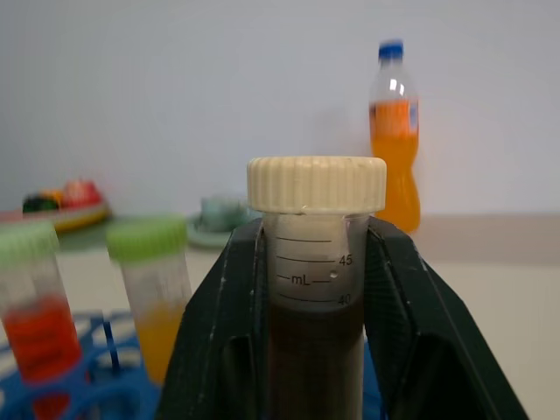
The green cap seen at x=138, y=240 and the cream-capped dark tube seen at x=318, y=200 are 9.3 cm apart.
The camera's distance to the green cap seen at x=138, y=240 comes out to 14.1 cm.
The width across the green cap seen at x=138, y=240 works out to 3.2 cm.
